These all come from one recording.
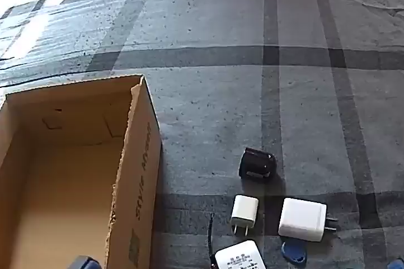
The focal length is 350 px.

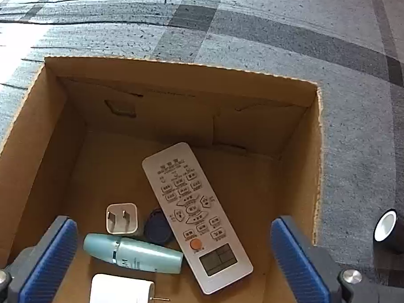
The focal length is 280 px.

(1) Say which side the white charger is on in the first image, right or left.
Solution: right
